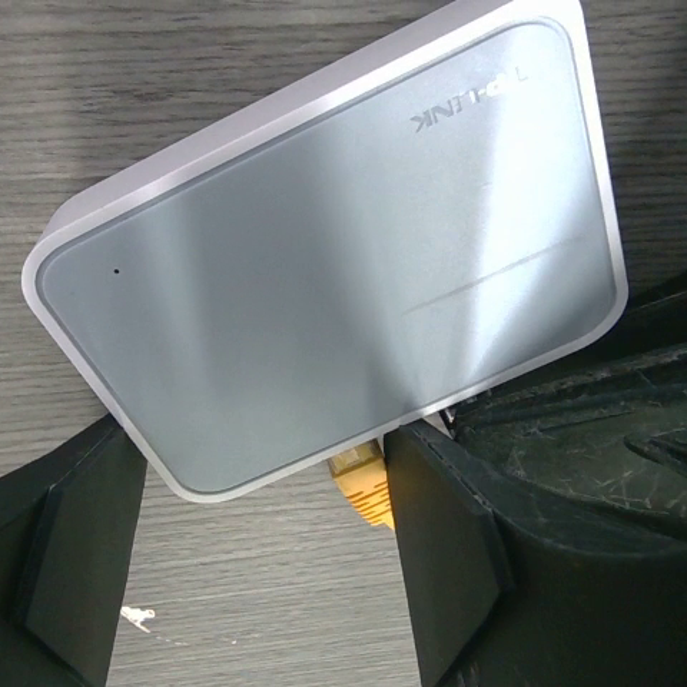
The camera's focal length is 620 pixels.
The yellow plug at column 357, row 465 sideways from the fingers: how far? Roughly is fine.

right 2 cm

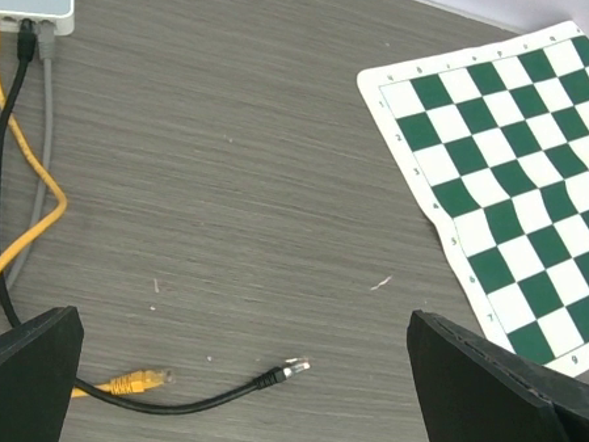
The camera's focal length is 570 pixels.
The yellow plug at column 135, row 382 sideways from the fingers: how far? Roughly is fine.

left 8 cm

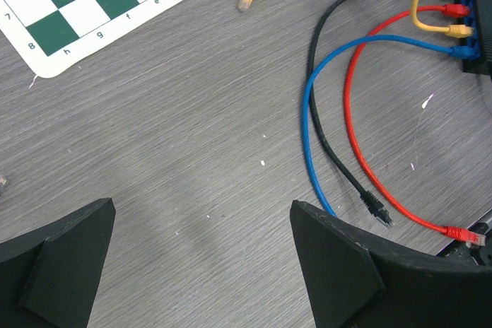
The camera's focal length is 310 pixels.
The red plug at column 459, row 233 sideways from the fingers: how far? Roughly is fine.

right 28 cm

